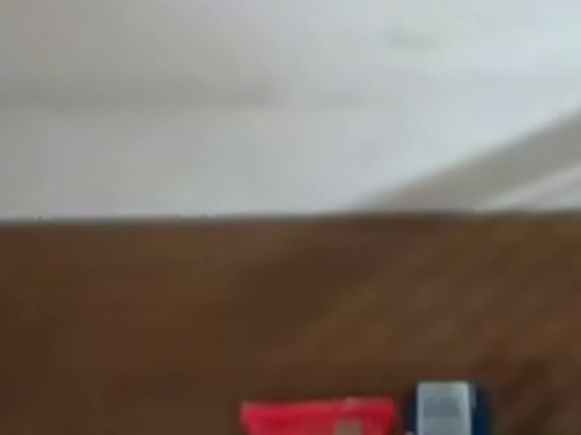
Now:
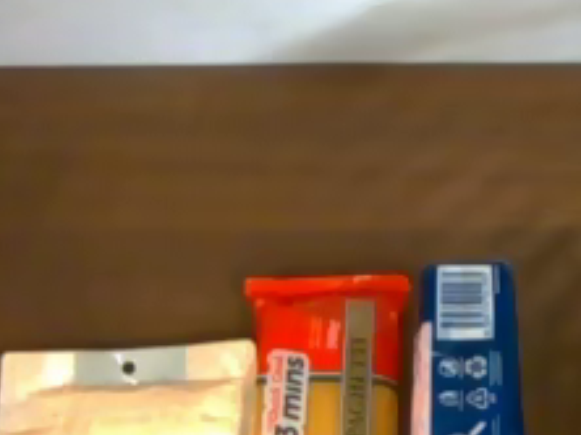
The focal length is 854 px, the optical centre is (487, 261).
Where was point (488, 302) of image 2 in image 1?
[465, 415]
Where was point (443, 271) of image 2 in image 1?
[424, 388]
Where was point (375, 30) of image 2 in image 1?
[364, 183]
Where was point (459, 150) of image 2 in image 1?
[440, 288]
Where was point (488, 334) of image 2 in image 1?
out of view
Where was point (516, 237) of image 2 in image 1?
[494, 364]
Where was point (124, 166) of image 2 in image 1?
[132, 307]
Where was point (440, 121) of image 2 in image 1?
[423, 263]
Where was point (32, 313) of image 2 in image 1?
out of view
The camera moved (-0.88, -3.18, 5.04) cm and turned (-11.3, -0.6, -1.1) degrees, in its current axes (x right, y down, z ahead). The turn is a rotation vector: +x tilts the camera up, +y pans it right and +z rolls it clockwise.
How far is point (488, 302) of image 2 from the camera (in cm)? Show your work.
Match in image 1: (465, 415)
Lens distortion: small
Corrected for the turn = (465, 415) rotated by (11.3, 0.6, 1.1) degrees = (473, 245)
Parallax in y = 245 - 302 = -57 px
Pixels from centre = 245 - 261 = -16 px
Depth = (focal length * move down - pixels from centre * move ahead) / parallax = (854 * (-3.18) - (-16) * 5.04) / (-57) = (-2715.72 - (-80.64)) / (-57) = -2635.08 / (-57) = 46.2 cm
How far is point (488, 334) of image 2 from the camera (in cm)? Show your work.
Match in image 1: out of view, so can't triangulate
Estimated depth ~ 45.8 cm
